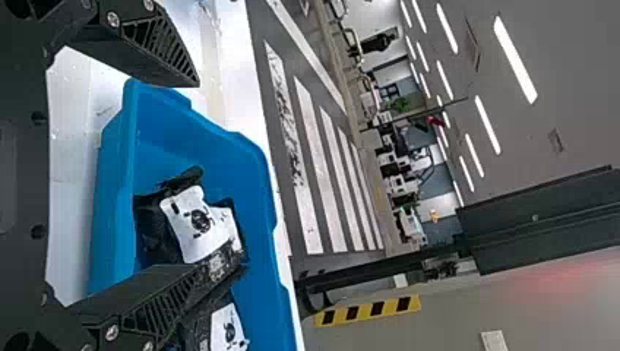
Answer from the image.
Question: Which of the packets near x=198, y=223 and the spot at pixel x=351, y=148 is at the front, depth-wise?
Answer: the packets near x=198, y=223

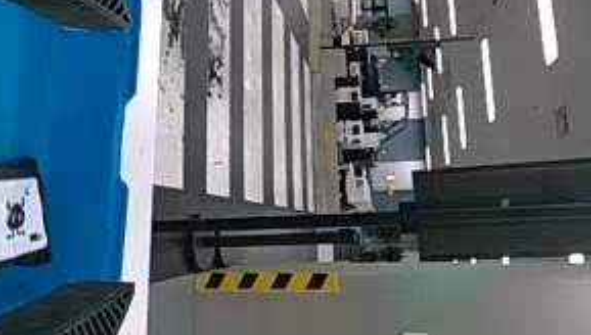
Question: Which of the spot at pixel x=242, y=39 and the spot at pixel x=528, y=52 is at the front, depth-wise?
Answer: the spot at pixel x=242, y=39

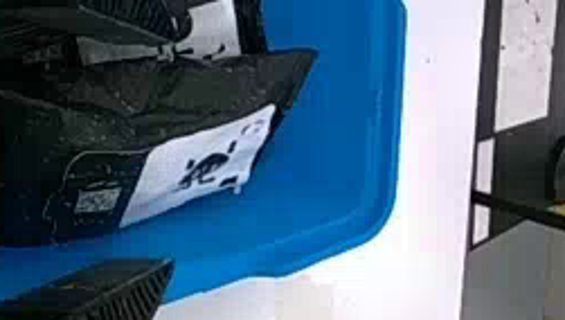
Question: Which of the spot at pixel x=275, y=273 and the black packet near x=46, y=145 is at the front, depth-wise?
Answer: the black packet near x=46, y=145

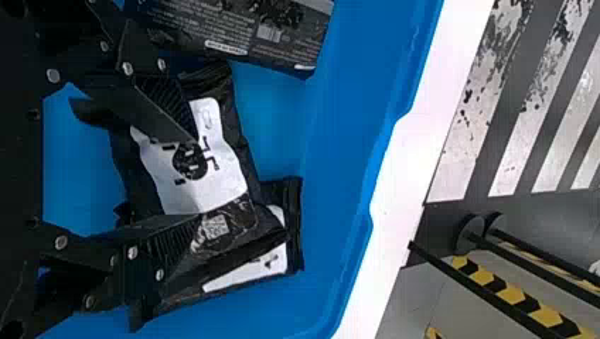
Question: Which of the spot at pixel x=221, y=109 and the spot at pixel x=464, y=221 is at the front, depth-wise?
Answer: the spot at pixel x=221, y=109

